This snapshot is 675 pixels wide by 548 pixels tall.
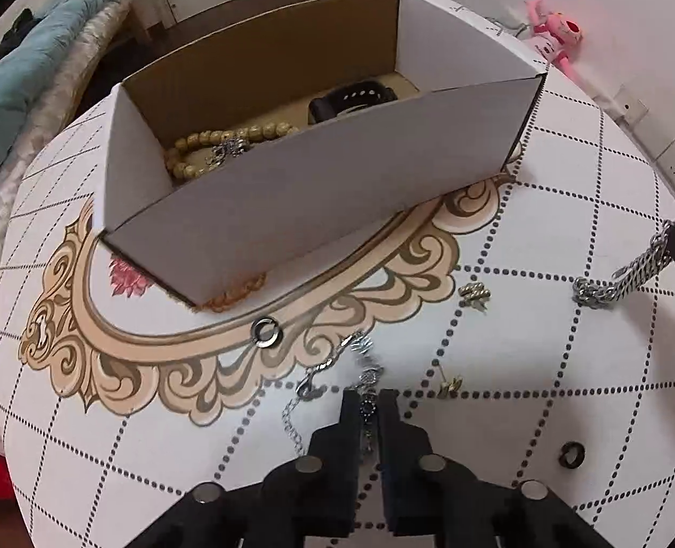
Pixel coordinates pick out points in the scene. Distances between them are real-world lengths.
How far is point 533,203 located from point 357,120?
0.119 meters

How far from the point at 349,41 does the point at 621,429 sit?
272 mm

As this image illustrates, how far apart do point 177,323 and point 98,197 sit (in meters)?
0.076

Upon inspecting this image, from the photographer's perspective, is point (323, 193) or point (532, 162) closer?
point (323, 193)

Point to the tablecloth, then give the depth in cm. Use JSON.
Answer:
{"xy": [552, 207], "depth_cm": 15.4}

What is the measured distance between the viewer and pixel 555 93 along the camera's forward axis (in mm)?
200

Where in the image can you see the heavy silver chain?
(625,276)

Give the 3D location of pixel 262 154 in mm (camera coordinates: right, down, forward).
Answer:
(-22, -36, 92)

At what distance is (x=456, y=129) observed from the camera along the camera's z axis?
0.117 metres

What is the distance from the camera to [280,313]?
14.3 cm

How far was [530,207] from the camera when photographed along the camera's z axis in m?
0.155

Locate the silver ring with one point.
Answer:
(267, 331)

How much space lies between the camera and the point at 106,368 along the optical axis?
141 millimetres

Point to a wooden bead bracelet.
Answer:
(224,143)

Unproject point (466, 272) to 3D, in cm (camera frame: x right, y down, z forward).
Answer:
(5.9, -0.1, 14.3)

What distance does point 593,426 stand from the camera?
0.350 feet

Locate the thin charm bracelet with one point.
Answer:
(368, 378)

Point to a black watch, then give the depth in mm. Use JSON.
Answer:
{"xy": [353, 99], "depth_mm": 181}

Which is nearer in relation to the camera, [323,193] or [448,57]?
[323,193]

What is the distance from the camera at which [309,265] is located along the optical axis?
5.96 inches

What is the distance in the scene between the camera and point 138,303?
0.503 feet

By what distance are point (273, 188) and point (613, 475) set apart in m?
0.200
